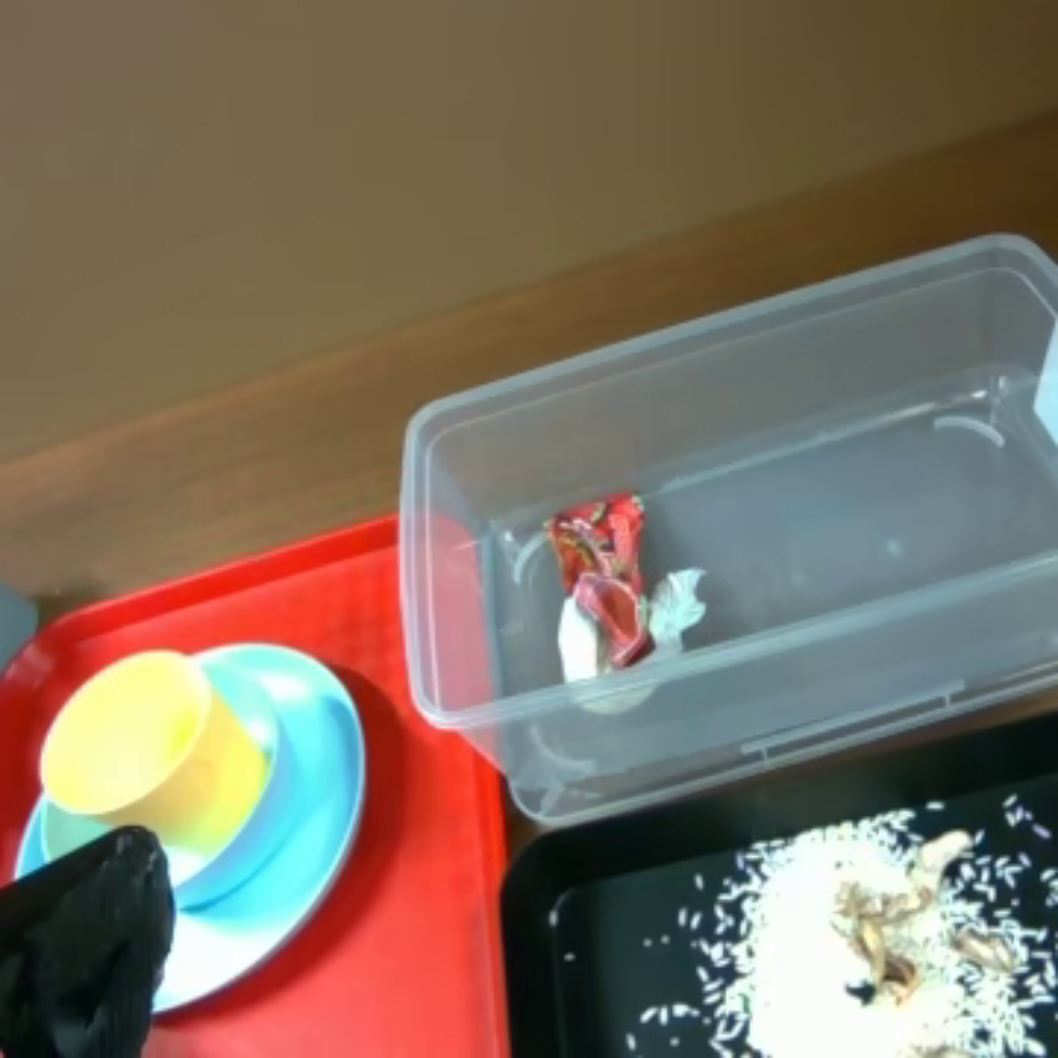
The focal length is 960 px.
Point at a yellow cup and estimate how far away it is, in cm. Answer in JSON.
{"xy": [154, 762], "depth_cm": 39.8}
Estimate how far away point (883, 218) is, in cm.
64.2
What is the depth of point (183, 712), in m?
0.41
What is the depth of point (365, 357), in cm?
68.3
